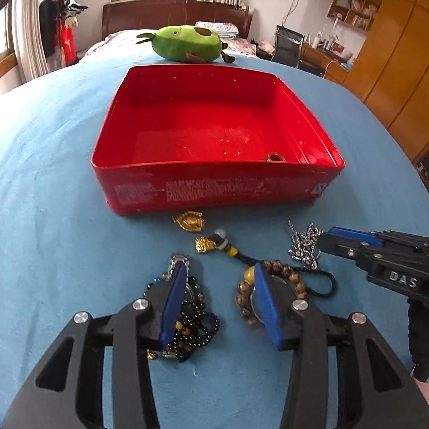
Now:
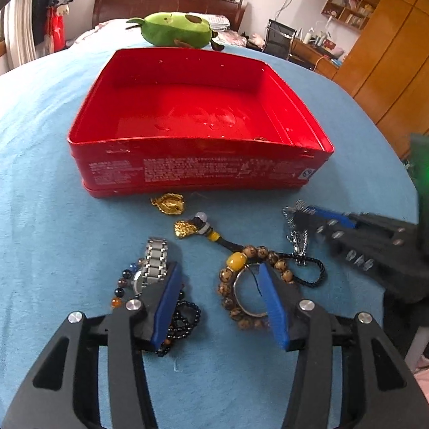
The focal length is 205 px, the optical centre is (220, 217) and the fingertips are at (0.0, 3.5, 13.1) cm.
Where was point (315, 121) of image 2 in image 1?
[326, 135]
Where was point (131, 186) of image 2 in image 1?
[153, 206]
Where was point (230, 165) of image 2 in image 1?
[246, 184]
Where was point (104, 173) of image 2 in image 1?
[127, 194]
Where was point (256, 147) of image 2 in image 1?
[270, 167]
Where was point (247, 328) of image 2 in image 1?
[262, 336]
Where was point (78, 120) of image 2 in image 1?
[99, 142]
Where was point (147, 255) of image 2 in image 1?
[170, 270]
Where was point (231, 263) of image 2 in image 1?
[248, 276]
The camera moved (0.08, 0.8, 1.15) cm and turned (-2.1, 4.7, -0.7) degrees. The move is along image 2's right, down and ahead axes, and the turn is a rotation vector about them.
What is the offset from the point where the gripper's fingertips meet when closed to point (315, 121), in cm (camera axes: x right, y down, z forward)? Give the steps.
Same point in image 1: (326, 135)
Lens distortion: too large to triangulate
Depth ≈ 20.7 cm
Right of the camera ≈ 11.3 cm
Down from the camera ≈ -11.6 cm
Offset = (right, down, depth) - fingertips = (11.3, -11.6, 20.7) - (0.0, 3.5, 13.1) = (11.3, -15.1, 7.6) cm
Between the fingers? no
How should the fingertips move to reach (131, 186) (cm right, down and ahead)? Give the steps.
Same point in image 1: (153, 206)
Lens distortion: too large to triangulate
Depth ≈ 16.2 cm
Right of the camera ≈ -7.6 cm
Down from the camera ≈ -2.7 cm
Offset = (right, down, depth) - fingertips = (-7.6, -2.7, 16.2) - (0.0, 3.5, 13.1) = (-7.6, -6.2, 3.1) cm
Between the fingers? no
